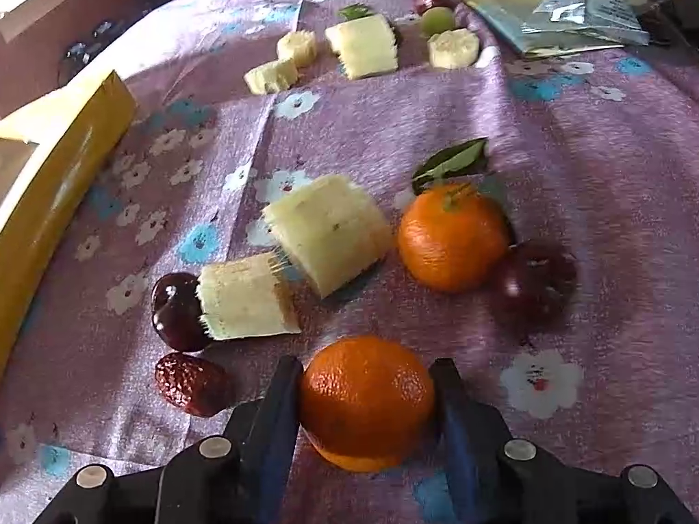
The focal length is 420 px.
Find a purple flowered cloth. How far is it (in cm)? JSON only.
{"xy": [582, 134], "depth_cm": 16.5}
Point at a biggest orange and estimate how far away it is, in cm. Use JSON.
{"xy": [366, 391], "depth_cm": 9.6}
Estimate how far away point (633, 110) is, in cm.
16.6
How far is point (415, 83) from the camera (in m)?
0.210
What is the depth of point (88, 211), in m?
0.224
